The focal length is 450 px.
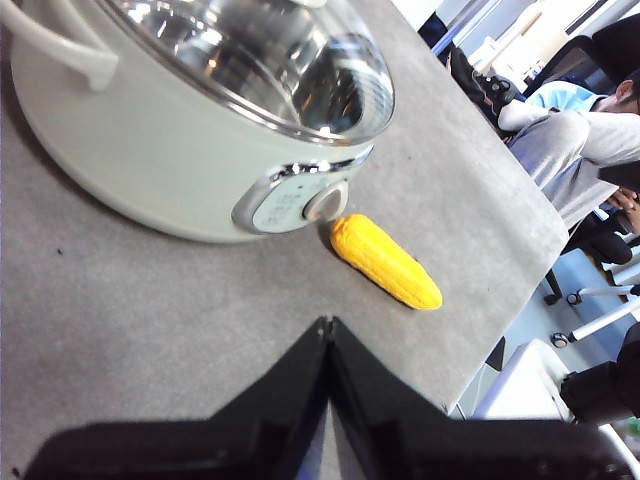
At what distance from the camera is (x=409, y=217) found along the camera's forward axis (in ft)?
1.801

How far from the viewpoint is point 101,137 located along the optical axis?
25.7 centimetres

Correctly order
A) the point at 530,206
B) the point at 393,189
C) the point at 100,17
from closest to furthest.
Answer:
the point at 100,17 < the point at 393,189 < the point at 530,206

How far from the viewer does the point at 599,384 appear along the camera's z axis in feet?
1.655

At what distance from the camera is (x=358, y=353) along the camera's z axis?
0.105 m

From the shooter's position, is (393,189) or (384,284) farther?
(393,189)

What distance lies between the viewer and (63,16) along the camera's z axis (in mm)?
226

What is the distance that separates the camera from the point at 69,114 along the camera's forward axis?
25.8cm

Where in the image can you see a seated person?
(575, 150)

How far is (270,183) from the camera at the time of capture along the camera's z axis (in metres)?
0.276

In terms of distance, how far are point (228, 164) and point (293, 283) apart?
14.8 cm

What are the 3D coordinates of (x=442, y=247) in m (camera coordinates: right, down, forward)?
(0.141, 0.008, 0.559)

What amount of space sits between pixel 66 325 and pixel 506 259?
557 mm

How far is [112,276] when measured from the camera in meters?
0.292

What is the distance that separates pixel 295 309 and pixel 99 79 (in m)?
0.214

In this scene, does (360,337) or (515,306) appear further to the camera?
(515,306)

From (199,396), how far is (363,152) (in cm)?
19.4

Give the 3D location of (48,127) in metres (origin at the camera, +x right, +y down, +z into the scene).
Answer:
(-0.166, -0.067, 0.272)
